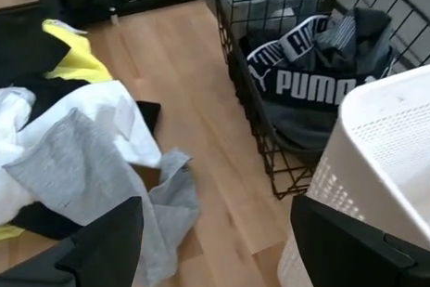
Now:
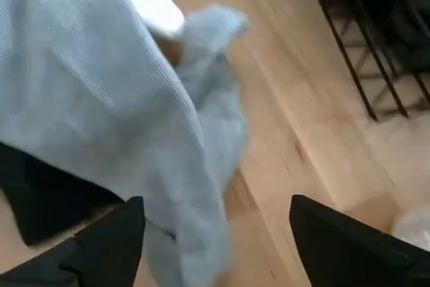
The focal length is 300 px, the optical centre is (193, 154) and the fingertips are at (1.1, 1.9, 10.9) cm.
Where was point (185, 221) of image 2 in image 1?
[149, 255]
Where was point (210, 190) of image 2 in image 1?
[159, 241]
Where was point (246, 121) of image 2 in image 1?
[200, 203]
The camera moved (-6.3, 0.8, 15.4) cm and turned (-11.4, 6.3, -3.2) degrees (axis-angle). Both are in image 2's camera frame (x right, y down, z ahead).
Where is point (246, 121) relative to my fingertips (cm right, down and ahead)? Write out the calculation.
Same point in image 1: (200, 203)
Lens distortion: small
Without the rotation = (200, 203) rotated by (11.4, -6.3, 3.2) degrees = (166, 142)
Disparity in x = 166 - 246 = -80 px
Pixels from centre = 166 - 193 = -27 px
Depth = (focal length * move right - pixels from centre * move ahead) / disparity = (300 * (-6.3) - (-27) * 15.4) / (-80) = (-1890 - (-415.8)) / (-80) = -1474.2 / (-80) = 18.4 cm
Right of the camera = (x - centre x) * depth / focal length = (246 - 193) * 18.4 / 300 = 3.3 cm
Down from the camera = (y - centre y) * depth / focal length = (121 - 154) * 18.4 / 300 = -2.0 cm
Offset = (right, down, depth) - fingertips = (3.3, -2.0, 18.4) - (1.1, 1.9, 10.9) = (2.2, -3.9, 7.5) cm
Would closing now pinch that exact spot? no
